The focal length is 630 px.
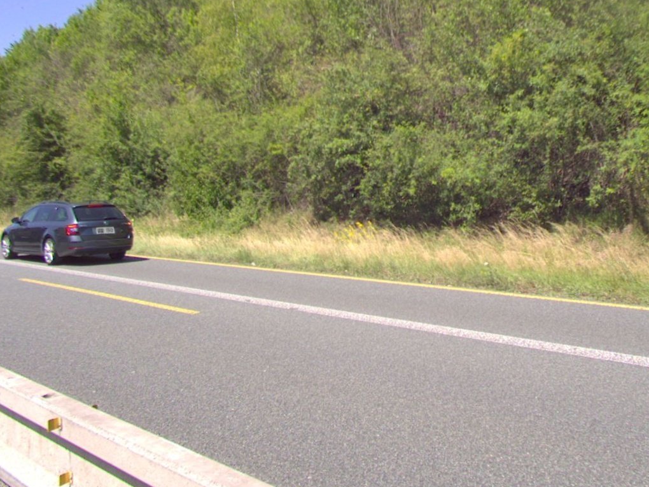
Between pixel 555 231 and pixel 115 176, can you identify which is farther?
pixel 115 176

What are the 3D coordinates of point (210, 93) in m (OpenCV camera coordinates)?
(-4.51, -5.87, 25.60)

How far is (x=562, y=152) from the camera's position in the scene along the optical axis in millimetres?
12490

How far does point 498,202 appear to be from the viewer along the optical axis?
591 inches

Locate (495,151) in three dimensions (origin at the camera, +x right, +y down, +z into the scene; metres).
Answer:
(3.67, -1.90, 13.26)

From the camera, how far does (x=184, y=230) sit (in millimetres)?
21268

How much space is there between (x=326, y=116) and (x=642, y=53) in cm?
963

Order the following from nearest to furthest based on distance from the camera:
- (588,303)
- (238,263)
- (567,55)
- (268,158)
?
(588,303) < (567,55) < (238,263) < (268,158)

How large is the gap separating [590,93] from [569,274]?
4.42 metres

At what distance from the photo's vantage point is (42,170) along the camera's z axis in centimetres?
3102

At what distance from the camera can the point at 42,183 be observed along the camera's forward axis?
31286 millimetres

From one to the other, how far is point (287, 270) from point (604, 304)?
710 cm

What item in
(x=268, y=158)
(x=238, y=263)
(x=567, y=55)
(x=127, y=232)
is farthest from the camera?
(x=268, y=158)

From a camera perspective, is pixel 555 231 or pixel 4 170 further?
pixel 4 170

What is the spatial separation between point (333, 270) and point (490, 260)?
3335 mm

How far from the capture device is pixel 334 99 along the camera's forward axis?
18.5 metres

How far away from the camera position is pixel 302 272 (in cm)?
1305

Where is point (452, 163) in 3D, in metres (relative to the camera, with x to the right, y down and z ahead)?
(3.14, -1.90, 15.28)

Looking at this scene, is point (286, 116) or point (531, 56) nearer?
point (531, 56)

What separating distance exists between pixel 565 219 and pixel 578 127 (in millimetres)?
2016

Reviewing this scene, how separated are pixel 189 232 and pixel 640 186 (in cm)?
1399

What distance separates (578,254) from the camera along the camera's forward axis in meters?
10.4

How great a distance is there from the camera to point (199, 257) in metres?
16.3
